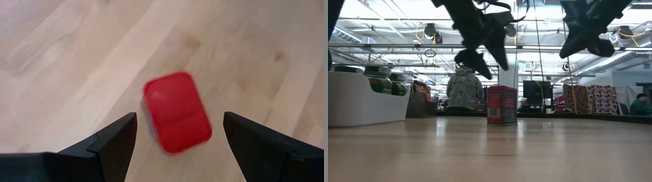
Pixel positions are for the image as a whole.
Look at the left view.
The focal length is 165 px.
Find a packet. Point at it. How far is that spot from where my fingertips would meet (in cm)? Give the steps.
Where the fingertips would meet: pixel (178, 121), depth ≈ 11.0 cm
Packet: pixel (176, 111), depth ≈ 13.7 cm
Ahead = object depth - fingertip depth = 13.7 - 11.0 = 2.7 cm
Right of the fingertips ≈ 0.1 cm
Down from the fingertips ≈ -0.3 cm
Total distance = √(ahead² + right² + down²) = √(2.7² + 0.1² + (-0.3)²) = 2.7 cm
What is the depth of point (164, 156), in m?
0.207
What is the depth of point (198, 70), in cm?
23.8
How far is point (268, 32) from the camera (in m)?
0.272
